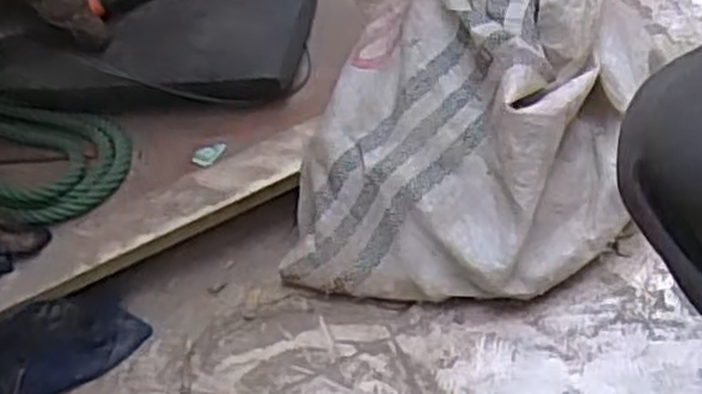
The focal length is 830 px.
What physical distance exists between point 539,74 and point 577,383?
0.263 metres

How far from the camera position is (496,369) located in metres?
0.713

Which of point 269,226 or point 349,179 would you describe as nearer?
point 349,179

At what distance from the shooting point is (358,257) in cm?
76.0

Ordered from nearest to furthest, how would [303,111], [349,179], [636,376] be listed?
[636,376]
[349,179]
[303,111]

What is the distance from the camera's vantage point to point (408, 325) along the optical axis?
2.497 feet

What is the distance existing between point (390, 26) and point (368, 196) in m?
0.180

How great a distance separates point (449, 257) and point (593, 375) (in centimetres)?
15.9

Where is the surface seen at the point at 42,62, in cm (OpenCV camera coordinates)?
(-28.7, -13.0, 86.5)

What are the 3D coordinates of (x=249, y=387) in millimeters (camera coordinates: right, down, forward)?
(-83, 165, 764)

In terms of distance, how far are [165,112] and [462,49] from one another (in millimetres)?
314

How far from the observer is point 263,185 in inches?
31.40

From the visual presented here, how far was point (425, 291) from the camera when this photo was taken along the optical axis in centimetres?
74.7

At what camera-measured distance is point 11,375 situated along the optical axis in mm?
790

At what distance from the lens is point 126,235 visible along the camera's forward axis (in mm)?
796

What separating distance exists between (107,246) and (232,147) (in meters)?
0.140

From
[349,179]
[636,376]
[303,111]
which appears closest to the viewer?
[636,376]

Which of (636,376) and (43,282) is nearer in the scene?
(636,376)

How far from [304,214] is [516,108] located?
0.243 meters

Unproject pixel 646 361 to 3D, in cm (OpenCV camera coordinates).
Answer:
(25.0, 14.0, 68.1)

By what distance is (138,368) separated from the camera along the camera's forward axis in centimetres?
80.3

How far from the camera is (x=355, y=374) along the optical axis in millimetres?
746
